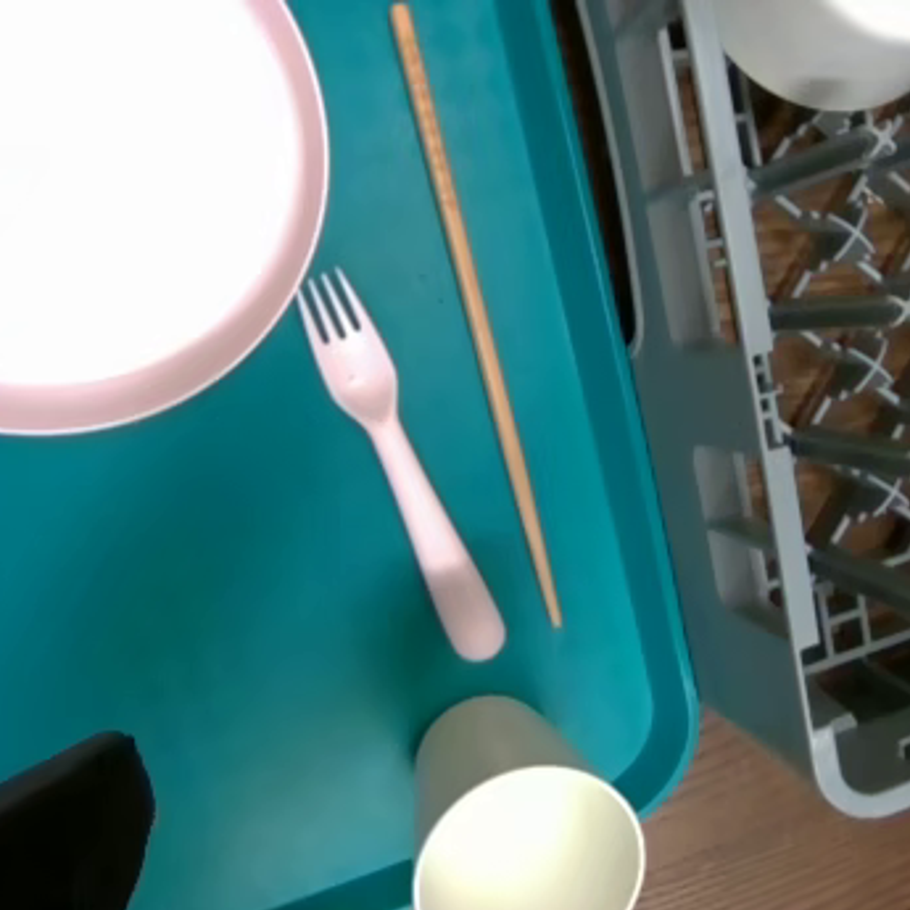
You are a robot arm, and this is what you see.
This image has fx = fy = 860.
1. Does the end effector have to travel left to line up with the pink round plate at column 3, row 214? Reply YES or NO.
YES
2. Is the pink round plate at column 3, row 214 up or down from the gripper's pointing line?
up
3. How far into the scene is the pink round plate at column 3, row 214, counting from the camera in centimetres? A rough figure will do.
28 cm
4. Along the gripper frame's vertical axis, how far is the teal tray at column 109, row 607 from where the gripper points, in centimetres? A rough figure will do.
11 cm down
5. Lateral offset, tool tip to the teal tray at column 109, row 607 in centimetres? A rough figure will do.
16 cm left
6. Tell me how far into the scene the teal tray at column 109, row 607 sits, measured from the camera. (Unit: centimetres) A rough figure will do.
31 cm
